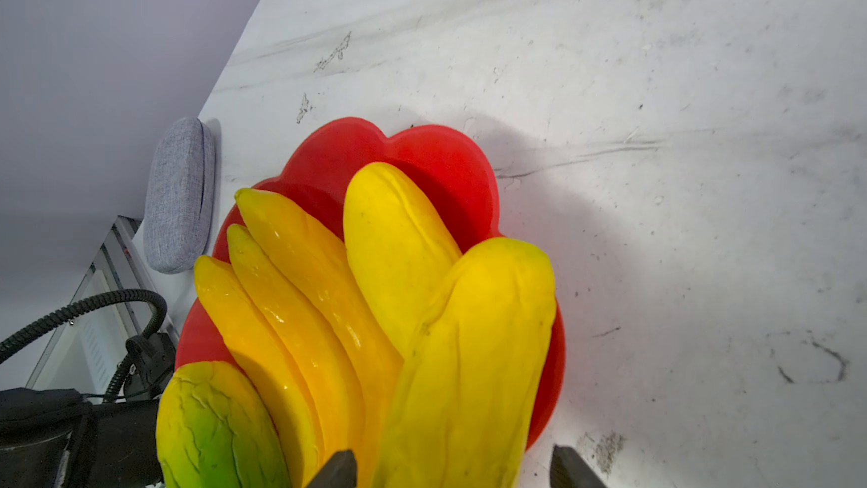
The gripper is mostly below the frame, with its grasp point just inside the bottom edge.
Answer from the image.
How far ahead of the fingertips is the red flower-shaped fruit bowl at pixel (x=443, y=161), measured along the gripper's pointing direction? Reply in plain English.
In the pointing direction, the distance still to close between the jaws and the red flower-shaped fruit bowl at pixel (x=443, y=161) is 120mm.
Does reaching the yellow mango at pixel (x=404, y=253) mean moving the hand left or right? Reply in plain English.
To line up with the yellow mango at pixel (x=404, y=253), the gripper must shift left.
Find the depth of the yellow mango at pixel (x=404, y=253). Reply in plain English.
The camera is separated from the yellow mango at pixel (x=404, y=253) by 154mm.
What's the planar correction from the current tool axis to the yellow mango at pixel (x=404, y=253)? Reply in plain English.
In the gripper's own frame, pointing the fingers straight at the yellow mango at pixel (x=404, y=253) calls for a shift of 19mm left and 26mm up.
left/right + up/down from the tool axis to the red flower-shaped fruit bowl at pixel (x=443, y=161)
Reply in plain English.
To point right at the red flower-shaped fruit bowl at pixel (x=443, y=161), I need to shift 1mm left and 57mm up.
